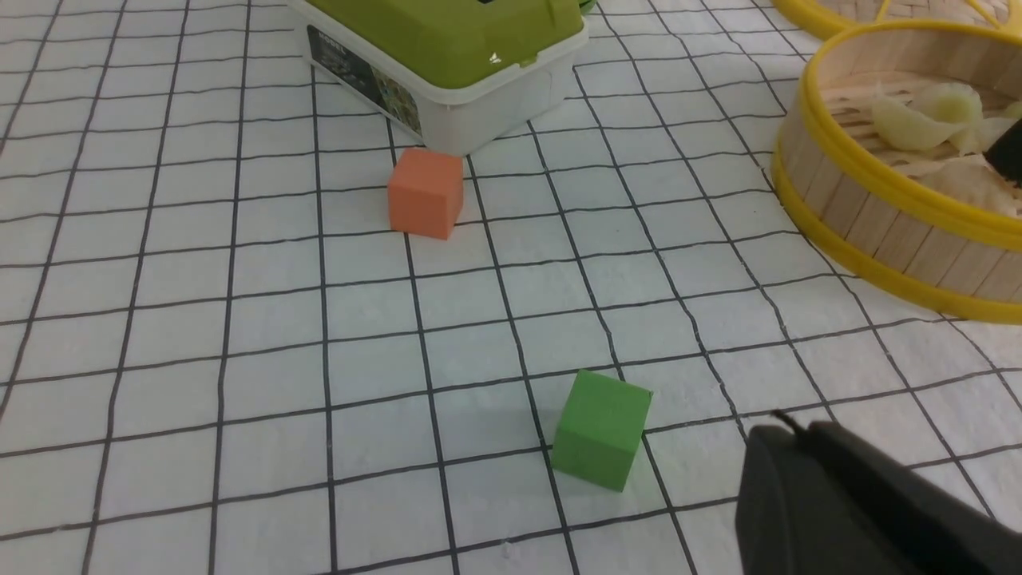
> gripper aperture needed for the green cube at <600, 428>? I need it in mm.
35 millimeters
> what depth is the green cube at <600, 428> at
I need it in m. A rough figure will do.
0.30 meters
